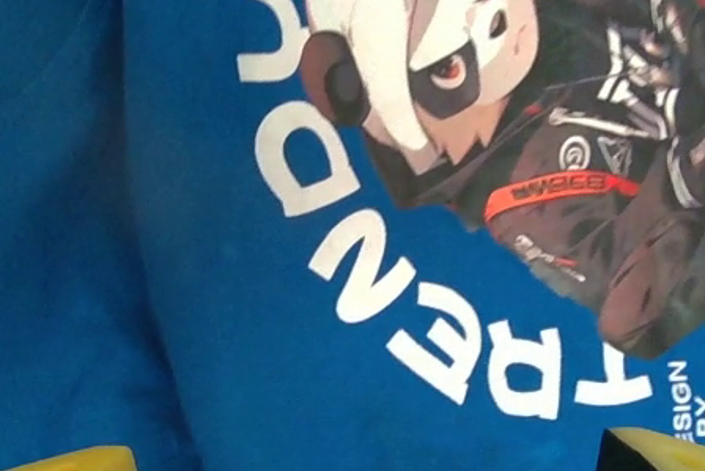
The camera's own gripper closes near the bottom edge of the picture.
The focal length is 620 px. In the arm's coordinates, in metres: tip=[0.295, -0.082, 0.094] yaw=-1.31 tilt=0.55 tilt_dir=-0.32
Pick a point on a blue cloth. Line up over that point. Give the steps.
Blue cloth: at (93, 274)
Going straight down, the gripper lands at: (279, 363)
Offset right in the image: about -0.047 m
Offset up in the image: about 0.025 m
Image right, in the arm's axes = (cos(yaw), sin(yaw)) = (cos(-1.31), sin(-1.31)) = (0.258, -0.966)
Image up, in the arm's axes = (-sin(yaw), cos(yaw)) = (0.966, 0.258)
Move = offset right * image right + offset up * image up = -0.047 * (0.258, -0.966) + 0.025 * (0.966, 0.258) = (0.012, 0.052) m
New position = tip + move = (0.295, -0.082) + (0.012, 0.052) = (0.307, -0.030) m
Distance to move = sqrt(0.012^2 + 0.052^2) = 0.053 m
Already lined up (within 0.02 m)? 0.053 >= 0.02, so no
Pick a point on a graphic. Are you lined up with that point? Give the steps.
Graphic: at (556, 81)
Going straight down, the gripper lands at: (279, 363)
Offset right in the image: about 0.089 m
Offset up in the image: about 0.082 m
Image right, in the arm's axes = (cos(yaw), sin(yaw)) = (cos(-1.31), sin(-1.31)) = (0.258, -0.966)
Image up, in the arm's axes = (-sin(yaw), cos(yaw)) = (0.966, 0.258)
Move = offset right * image right + offset up * image up = 0.089 * (0.258, -0.966) + 0.082 * (0.966, 0.258) = (0.102, -0.065) m
New position = tip + move = (0.295, -0.082) + (0.102, -0.065) = (0.397, -0.147) m
Distance to move = sqrt(0.102^2 + (-0.065)^2) = 0.121 m
Lined up (within 0.02 m)? 0.121 >= 0.02, so no
